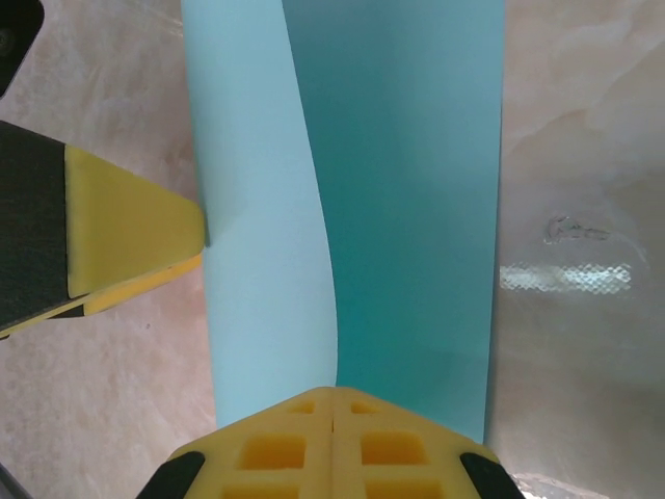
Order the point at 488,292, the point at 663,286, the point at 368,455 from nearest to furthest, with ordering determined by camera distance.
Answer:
the point at 368,455
the point at 663,286
the point at 488,292

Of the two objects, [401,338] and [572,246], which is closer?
[572,246]

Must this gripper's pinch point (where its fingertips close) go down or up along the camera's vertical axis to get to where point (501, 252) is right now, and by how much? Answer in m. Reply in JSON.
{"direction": "up", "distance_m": 0.036}

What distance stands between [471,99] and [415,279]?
0.193 feet

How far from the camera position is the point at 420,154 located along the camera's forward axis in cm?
13.5

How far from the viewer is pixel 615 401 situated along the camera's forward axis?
9.9cm

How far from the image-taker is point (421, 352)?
0.13 m

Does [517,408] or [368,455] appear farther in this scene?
[517,408]

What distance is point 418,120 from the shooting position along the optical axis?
0.14 metres

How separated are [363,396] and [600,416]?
6.4cm

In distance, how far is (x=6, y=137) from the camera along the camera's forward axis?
0.08 m

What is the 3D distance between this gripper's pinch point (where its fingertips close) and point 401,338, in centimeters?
5.0

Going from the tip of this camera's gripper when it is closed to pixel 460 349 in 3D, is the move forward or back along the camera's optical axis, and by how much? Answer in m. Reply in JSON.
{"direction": "forward", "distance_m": 0.031}

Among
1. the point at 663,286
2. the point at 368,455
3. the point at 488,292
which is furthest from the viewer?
the point at 488,292

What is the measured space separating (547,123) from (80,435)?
14.46 inches

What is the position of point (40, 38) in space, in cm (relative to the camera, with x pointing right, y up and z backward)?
(-29.8, 21.8, -41.1)

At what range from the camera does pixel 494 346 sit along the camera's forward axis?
119 millimetres

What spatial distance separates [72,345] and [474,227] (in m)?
0.34

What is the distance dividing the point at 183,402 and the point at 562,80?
0.22 meters

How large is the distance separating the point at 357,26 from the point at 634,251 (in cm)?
11.7

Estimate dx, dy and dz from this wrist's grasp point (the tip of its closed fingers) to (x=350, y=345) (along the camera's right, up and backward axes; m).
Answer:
(0.006, 0.001, -0.058)

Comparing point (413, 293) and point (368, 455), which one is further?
point (413, 293)

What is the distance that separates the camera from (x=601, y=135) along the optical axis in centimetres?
10.4

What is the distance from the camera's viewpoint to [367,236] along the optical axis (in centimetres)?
14.8

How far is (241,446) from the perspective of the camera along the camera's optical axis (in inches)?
2.62

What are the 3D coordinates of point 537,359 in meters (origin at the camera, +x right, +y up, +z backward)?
(0.056, -0.029, -0.111)

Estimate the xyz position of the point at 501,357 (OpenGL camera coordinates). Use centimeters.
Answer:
(4.8, -3.0, -11.7)
